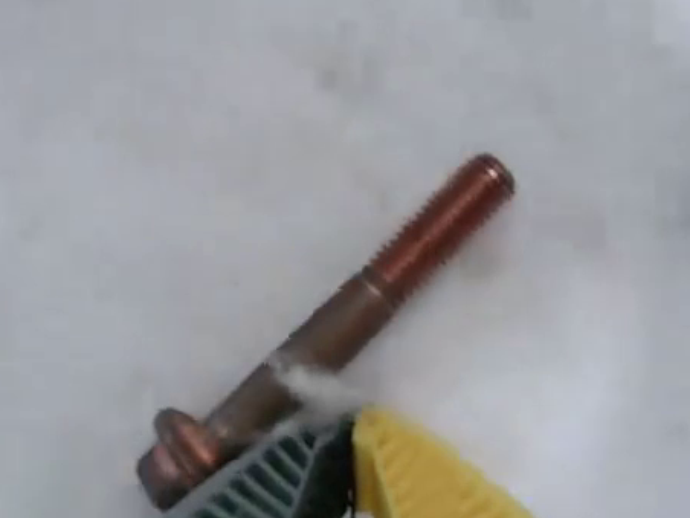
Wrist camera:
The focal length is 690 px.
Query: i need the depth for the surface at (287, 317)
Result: 13.0 cm
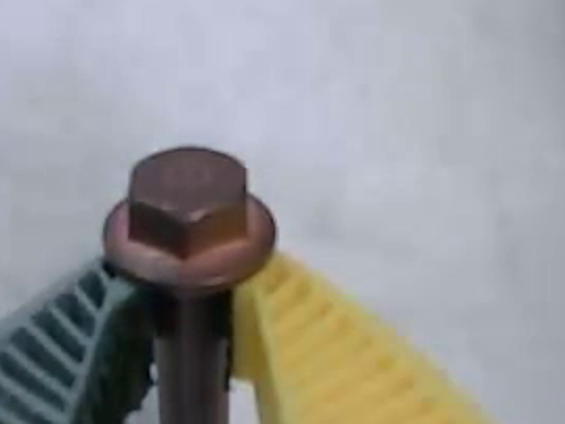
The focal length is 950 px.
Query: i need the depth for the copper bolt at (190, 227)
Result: 11.2 cm
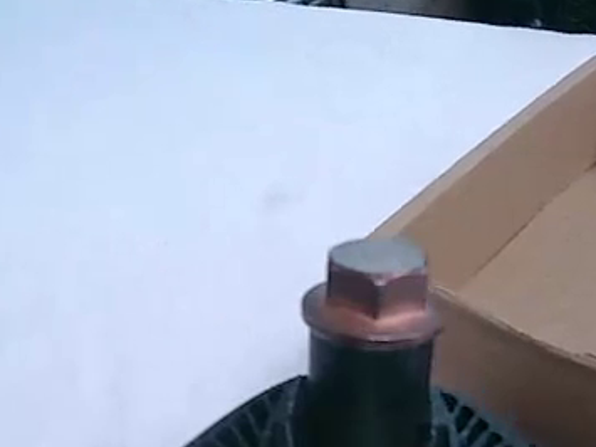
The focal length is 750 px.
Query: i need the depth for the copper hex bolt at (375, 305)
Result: 11.0 cm
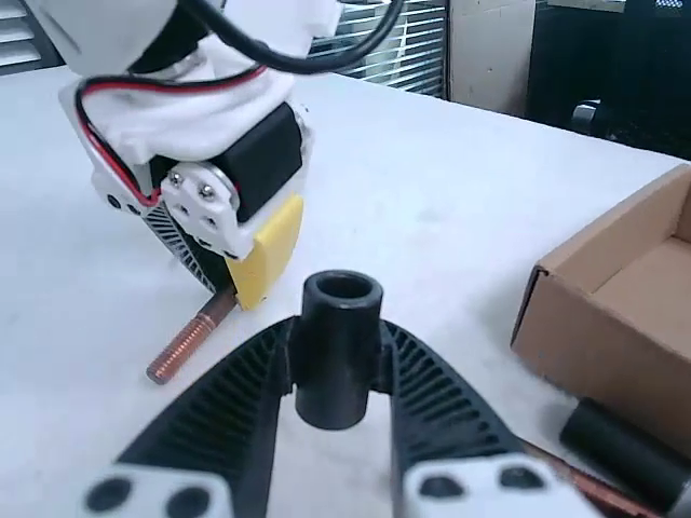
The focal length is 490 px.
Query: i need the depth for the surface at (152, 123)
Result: 14.2 cm
